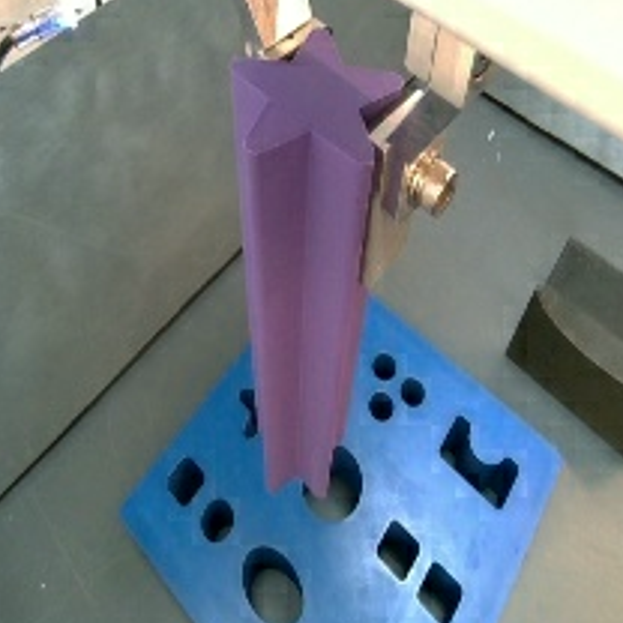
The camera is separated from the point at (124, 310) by 420 millimetres.
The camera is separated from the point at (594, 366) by 364 millimetres.
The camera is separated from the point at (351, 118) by 119 millimetres.
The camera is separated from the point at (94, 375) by 411 millimetres.
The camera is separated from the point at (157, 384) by 424 millimetres.
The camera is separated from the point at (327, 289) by 138 millimetres.
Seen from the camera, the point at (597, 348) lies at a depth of 365 millimetres.
